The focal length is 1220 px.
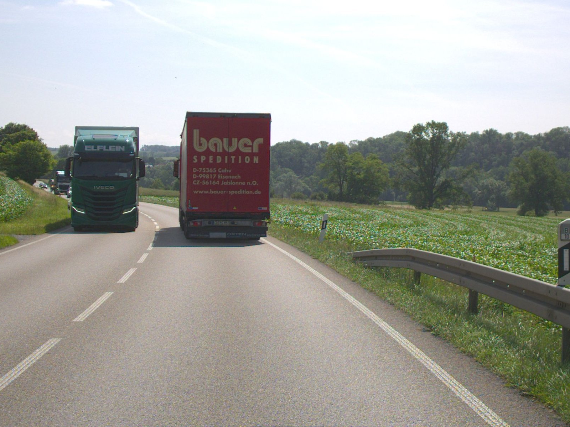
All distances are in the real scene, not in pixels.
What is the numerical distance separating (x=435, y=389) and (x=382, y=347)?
98.2 inches

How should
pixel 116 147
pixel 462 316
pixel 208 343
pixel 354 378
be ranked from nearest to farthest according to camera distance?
pixel 354 378
pixel 208 343
pixel 462 316
pixel 116 147

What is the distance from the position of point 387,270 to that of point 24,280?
6266 millimetres

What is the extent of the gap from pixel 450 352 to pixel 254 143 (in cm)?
2475

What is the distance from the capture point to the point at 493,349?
437 inches

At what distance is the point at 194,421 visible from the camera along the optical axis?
26.7ft

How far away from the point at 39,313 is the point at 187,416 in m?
7.31

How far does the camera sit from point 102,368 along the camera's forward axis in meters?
10.5

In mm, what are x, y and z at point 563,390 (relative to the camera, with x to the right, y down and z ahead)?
(2005, 1264, 8793)

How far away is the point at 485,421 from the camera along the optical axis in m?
8.15

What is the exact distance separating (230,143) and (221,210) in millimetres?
1980

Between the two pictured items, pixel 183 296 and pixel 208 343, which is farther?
pixel 183 296

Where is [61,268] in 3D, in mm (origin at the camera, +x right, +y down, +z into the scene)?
(-4360, 1068, 23839)

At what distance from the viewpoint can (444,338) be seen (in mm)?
12684

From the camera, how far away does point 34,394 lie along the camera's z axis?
9.18m

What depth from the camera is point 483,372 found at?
1048 cm

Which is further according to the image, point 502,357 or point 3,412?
point 502,357

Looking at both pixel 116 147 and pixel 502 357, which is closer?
pixel 502 357

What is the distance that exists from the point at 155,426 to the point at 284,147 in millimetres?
28394

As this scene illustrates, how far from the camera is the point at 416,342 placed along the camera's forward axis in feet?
40.7

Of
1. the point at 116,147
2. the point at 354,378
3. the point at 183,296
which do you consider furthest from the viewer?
the point at 116,147

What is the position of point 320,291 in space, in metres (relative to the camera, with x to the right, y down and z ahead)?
(0.55, 1.19, 18.72)

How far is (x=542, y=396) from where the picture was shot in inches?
351
